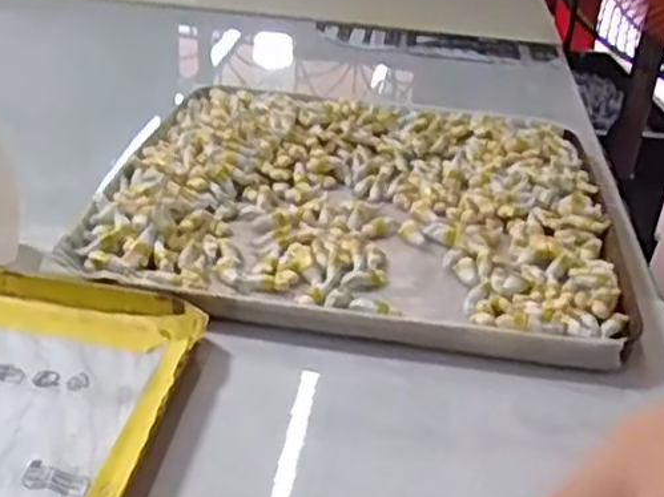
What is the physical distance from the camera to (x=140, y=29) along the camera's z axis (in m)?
0.602

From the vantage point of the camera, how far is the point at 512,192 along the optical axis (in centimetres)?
42.8

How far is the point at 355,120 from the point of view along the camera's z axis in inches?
19.32

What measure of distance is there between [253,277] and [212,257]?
2.6 cm

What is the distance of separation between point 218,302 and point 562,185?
0.648ft

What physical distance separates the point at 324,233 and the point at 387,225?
35 mm

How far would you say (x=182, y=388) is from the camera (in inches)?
11.73

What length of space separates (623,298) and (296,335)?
0.139 meters

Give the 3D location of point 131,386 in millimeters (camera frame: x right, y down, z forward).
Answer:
(-70, 48, 294)

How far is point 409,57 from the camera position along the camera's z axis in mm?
665

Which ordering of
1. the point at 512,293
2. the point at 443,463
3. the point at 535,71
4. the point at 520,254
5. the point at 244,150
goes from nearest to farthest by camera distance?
the point at 443,463, the point at 512,293, the point at 520,254, the point at 244,150, the point at 535,71

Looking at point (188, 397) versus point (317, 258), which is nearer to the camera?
point (188, 397)

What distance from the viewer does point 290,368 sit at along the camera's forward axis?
31.5 centimetres

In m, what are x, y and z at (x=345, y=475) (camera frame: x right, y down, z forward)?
(0.004, 0.071, 0.267)

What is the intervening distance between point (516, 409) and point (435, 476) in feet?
0.155

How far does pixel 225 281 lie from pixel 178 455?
101mm

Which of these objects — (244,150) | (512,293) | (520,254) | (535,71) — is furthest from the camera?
(535,71)

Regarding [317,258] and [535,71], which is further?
[535,71]

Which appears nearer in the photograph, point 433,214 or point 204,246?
point 204,246

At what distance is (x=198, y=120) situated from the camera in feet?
1.546

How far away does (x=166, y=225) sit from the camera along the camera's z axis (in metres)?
0.369

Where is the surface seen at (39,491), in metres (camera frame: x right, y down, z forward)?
(-0.086, 0.071, 0.248)

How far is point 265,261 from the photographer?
0.363 meters
